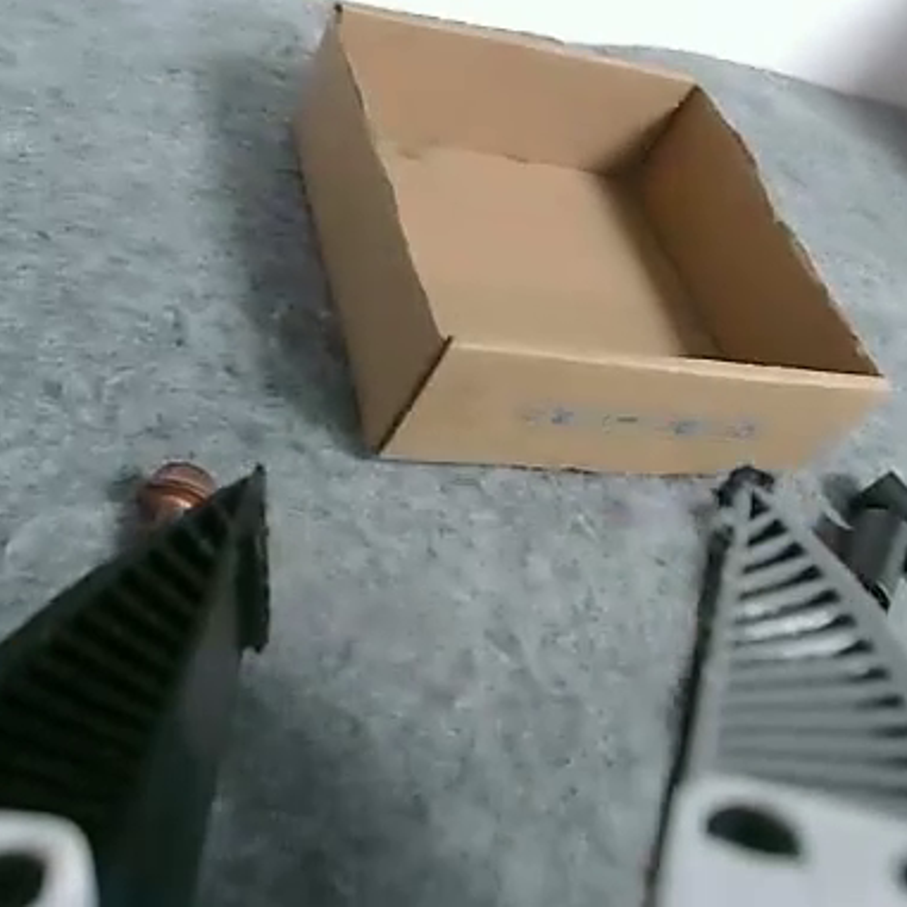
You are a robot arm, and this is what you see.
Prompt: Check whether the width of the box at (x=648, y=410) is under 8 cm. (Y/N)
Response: N

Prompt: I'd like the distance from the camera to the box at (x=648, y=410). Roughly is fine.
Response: 30 cm.

